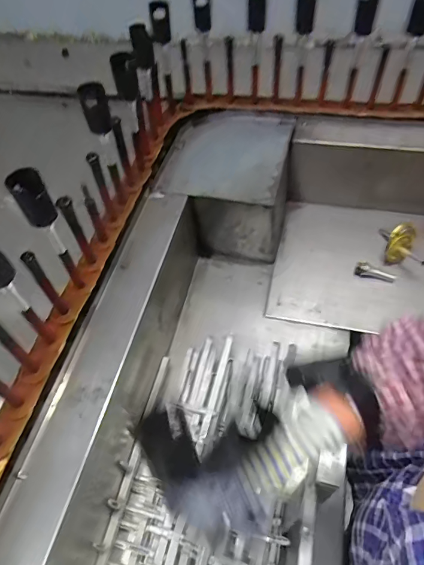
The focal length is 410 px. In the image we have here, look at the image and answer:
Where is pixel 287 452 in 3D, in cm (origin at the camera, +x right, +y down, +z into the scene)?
(6.2, 13.9, 33.9)

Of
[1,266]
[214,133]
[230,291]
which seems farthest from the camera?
[214,133]

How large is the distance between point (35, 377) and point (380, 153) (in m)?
0.78

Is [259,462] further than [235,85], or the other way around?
[235,85]

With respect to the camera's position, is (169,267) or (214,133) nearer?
(169,267)

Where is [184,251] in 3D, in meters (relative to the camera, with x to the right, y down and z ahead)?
(-0.063, -0.070, 0.934)

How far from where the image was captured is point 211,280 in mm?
888

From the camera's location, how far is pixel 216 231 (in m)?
0.88

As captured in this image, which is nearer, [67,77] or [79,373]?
[79,373]

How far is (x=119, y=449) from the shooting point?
2.211 feet

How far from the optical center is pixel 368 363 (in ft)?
1.26

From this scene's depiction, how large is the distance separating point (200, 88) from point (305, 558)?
896mm

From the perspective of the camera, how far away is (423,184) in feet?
3.06

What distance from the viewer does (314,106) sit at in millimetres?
921

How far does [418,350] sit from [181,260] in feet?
2.02

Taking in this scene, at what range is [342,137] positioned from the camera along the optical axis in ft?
3.10

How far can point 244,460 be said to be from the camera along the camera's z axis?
33.1 centimetres

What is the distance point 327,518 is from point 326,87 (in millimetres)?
845

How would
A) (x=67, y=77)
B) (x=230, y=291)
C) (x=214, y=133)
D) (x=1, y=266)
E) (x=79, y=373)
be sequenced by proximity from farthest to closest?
(x=67, y=77), (x=214, y=133), (x=230, y=291), (x=79, y=373), (x=1, y=266)

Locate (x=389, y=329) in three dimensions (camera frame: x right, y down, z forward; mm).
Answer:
(174, 46, 405)

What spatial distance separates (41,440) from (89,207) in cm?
35.9

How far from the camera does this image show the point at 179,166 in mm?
881

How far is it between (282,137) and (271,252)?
289mm
